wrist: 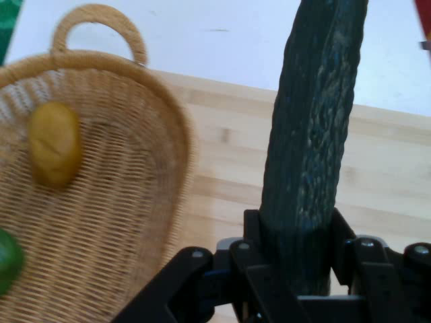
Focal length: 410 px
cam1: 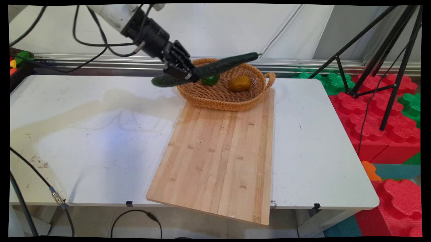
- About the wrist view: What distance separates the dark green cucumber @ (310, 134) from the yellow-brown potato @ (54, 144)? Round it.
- 32 cm.
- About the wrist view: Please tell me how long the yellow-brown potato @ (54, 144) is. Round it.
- 9 cm.
